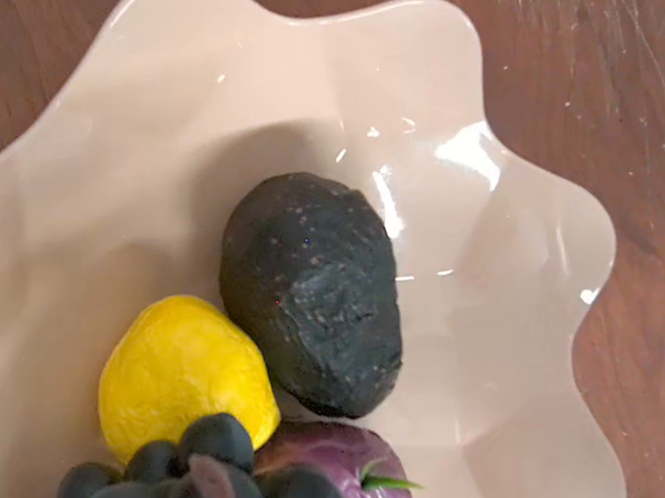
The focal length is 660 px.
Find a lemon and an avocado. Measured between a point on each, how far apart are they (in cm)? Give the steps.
Lemon: pixel (186, 366), depth ≈ 19.4 cm
Avocado: pixel (310, 265), depth ≈ 20.1 cm
Offset in the image plane ≈ 4.6 cm
Depth offset = 20.1 - 19.4 = 0.7 cm
Straight-line distance = √(offset in the image plane² + depth offset²) = √(4.6² + 0.7²) = 4.7 cm
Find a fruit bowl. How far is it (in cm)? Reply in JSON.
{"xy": [212, 94], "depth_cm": 22.4}
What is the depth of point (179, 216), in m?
0.238
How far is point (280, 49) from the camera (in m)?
0.220
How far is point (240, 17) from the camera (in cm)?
20.9
